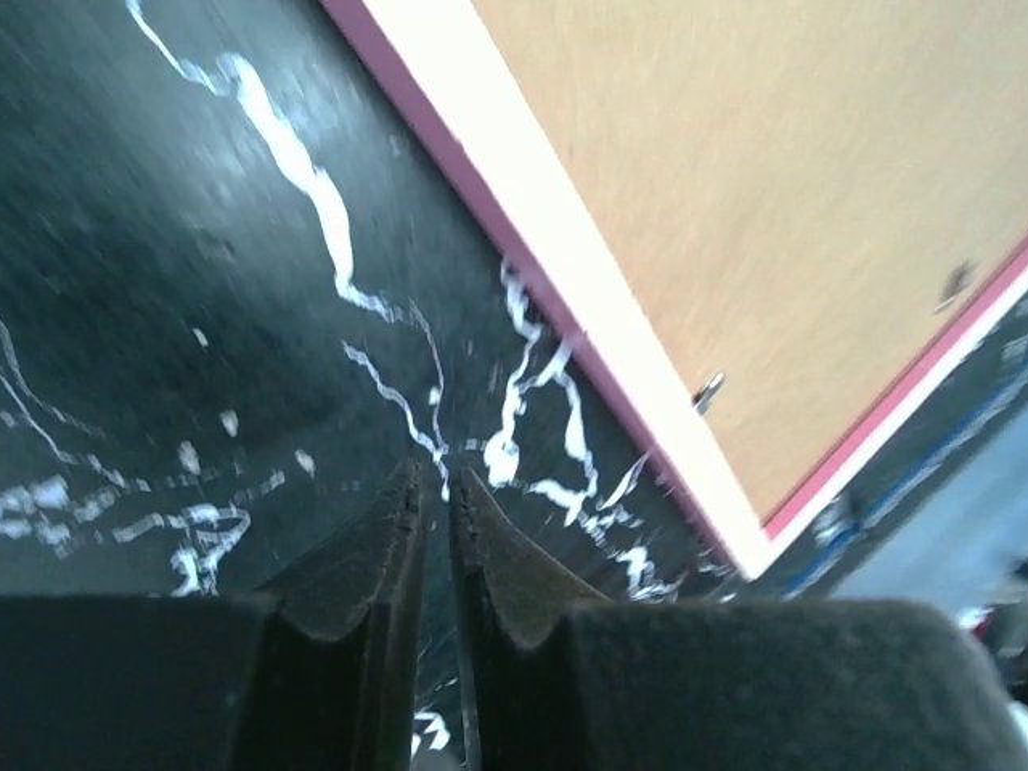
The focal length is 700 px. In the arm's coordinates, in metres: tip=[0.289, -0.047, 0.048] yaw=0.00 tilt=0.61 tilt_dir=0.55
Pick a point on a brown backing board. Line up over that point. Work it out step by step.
Brown backing board: at (821, 148)
Spot straight below the gripper: (370, 403)
Gap right in the picture: about 0.146 m
Gap up in the picture: about 0.046 m
Picture right, in the arm's axes = (cos(yaw), sin(yaw)) = (cos(0.00), sin(0.00)) = (1.000, 0.000)
Picture up, in the arm's axes = (-sin(yaw), cos(yaw)) = (0.000, 1.000)
Move = gap right * picture right + gap up * picture up = 0.146 * (1.000, 0.000) + 0.046 * (0.000, 1.000) = (0.146, 0.046) m
New position = tip + move = (0.289, -0.047) + (0.146, 0.046) = (0.435, -0.001) m
Length of the move = sqrt(0.146^2 + 0.046^2) = 0.153 m
Already lined up (within 0.02 m)? 0.153 >= 0.02, so no
